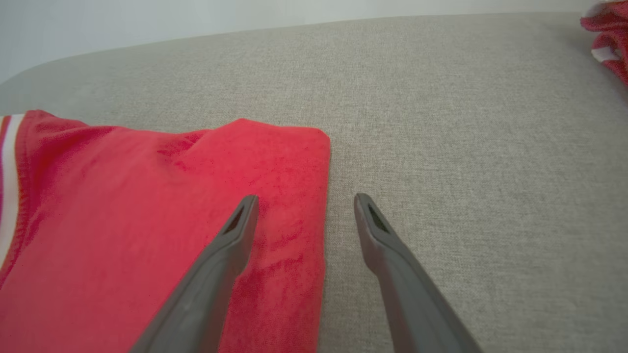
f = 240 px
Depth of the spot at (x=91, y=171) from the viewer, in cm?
15.2
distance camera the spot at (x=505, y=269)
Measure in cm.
11.0
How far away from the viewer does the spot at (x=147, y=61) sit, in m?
0.301
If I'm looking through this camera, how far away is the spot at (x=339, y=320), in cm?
10.8
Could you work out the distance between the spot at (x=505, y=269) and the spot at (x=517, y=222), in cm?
2.7
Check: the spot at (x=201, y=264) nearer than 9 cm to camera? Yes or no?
yes
